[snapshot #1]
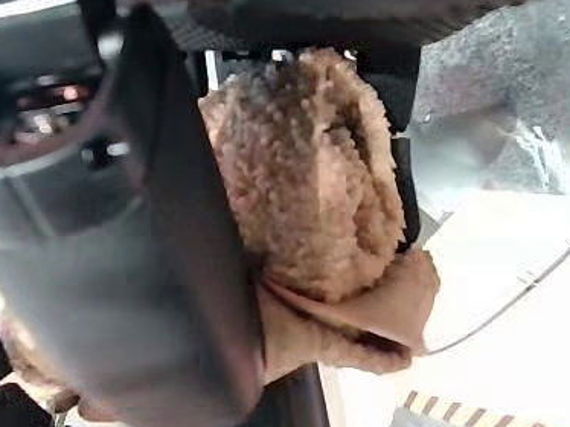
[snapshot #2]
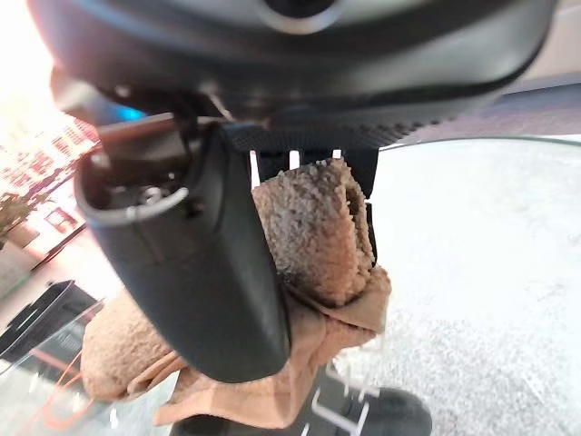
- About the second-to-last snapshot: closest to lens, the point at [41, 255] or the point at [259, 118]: The point at [41, 255]
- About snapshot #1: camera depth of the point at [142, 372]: 8.4 centimeters
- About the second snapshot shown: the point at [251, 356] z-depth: 8.3 centimeters
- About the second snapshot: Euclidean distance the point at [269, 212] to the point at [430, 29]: 7.2 centimeters
